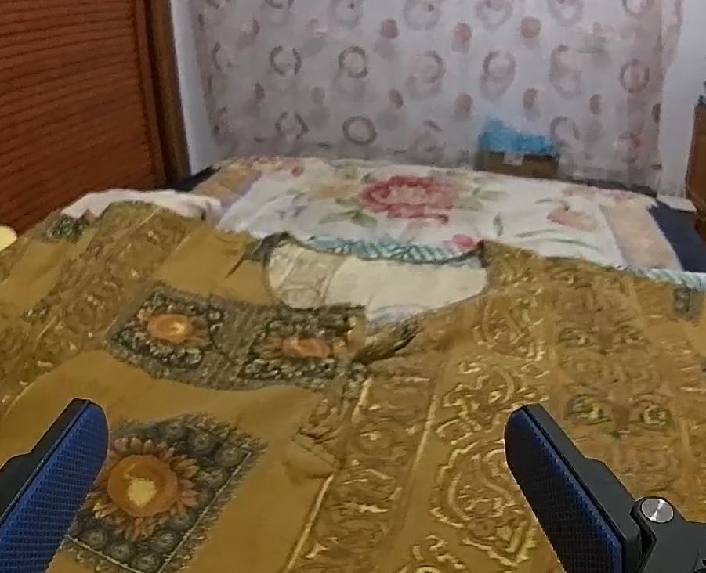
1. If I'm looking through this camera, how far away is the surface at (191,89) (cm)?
212.7 centimeters or so.
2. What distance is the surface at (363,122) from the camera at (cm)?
Somewhere near 206.5 centimeters.
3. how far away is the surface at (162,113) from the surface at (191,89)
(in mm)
Looks like 970 millimeters.
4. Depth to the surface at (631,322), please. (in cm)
The depth is 30.9 centimeters.
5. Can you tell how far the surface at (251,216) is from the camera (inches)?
It's roughly 45.8 inches from the lens.
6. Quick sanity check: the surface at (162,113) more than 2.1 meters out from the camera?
nope
